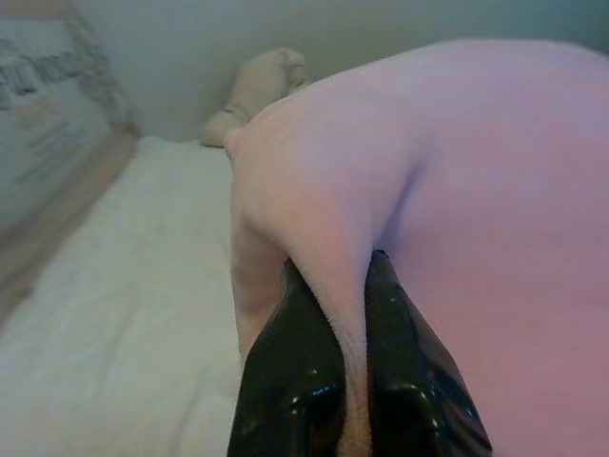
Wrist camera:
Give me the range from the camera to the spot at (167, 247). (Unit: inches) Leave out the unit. 28.8
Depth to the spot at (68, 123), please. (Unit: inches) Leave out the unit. 38.0
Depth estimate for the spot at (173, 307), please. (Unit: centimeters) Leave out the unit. 56.9
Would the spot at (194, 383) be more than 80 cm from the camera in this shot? no
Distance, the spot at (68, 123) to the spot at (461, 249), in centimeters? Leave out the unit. 110.6
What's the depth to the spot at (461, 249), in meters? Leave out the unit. 0.108
